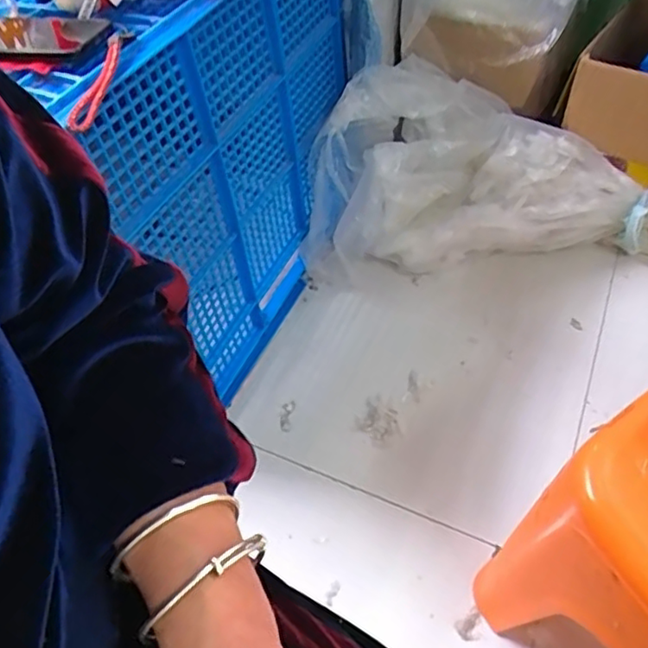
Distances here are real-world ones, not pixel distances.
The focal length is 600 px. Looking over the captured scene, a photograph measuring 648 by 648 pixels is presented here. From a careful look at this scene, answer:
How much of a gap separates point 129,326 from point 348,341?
65.4cm

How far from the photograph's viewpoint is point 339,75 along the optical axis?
94.4 centimetres

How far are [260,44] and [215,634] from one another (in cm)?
67.9

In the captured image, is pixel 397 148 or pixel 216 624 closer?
pixel 216 624

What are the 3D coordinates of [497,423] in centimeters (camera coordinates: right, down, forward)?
(25.7, 14.7, 89.2)

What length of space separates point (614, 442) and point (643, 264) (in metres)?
0.673

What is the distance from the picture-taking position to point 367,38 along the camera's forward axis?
0.878 m

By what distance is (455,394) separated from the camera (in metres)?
0.921

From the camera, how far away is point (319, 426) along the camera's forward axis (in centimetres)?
89.7

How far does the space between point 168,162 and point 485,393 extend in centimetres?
57.4

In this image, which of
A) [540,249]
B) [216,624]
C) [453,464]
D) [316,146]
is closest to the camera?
[216,624]

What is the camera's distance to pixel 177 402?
336 mm

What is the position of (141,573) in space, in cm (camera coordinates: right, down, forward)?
(-8.4, 11.5, 29.0)

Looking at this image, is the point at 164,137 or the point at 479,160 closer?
the point at 164,137

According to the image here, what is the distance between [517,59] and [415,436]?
2.226ft

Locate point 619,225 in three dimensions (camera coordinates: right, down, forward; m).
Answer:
(0.506, -0.168, 1.003)

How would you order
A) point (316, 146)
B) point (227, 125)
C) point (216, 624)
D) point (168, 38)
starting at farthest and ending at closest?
point (316, 146) > point (227, 125) > point (168, 38) > point (216, 624)

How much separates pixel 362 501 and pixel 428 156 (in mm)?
521

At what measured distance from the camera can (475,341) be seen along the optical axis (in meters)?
0.965

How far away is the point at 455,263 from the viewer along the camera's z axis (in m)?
1.044

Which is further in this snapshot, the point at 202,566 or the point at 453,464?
the point at 453,464

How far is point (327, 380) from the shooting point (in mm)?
936

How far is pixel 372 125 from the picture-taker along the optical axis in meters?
0.914
